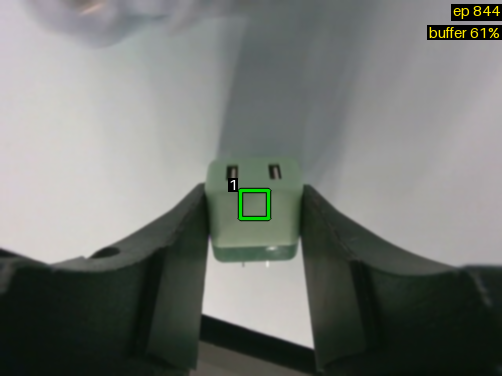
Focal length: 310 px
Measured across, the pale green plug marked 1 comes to 4 cm.
